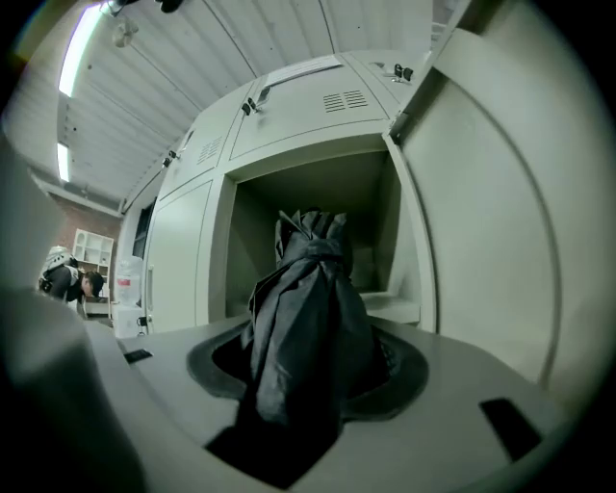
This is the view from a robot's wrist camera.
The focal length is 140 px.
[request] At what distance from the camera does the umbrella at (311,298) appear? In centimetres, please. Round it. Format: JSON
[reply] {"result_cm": 8}
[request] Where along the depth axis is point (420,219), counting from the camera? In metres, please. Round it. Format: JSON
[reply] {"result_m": 0.11}
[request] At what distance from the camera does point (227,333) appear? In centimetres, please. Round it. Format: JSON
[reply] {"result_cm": 7}
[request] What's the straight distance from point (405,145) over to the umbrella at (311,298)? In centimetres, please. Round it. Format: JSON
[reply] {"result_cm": 19}
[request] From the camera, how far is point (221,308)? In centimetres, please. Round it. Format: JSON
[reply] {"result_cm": 18}
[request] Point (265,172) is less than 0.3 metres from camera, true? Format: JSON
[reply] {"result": true}
